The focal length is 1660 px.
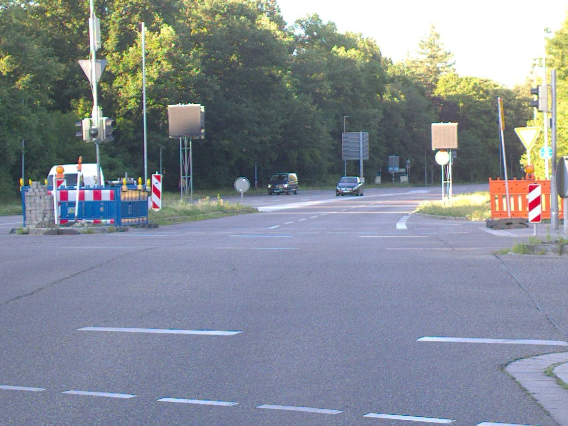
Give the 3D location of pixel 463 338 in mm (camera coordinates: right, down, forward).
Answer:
(1451, 1006, 13418)

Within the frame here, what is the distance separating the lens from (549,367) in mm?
11868

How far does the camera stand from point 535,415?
956cm

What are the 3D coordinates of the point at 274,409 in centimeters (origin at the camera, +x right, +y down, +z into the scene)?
(-5, 116, 987)

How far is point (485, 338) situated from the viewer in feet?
44.0

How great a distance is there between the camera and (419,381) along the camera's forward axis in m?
11.1

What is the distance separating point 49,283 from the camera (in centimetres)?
2003

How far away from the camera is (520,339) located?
13281mm

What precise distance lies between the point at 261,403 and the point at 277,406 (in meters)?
0.18

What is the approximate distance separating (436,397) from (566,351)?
258 cm

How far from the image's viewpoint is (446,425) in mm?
9226

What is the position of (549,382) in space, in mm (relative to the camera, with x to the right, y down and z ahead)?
(1780, 1129, 11110)

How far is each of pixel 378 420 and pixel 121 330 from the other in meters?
5.39

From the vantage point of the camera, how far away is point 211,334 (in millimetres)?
14026

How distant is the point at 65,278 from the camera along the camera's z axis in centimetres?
2073

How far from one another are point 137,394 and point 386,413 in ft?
5.64

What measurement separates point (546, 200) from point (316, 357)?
21400 millimetres
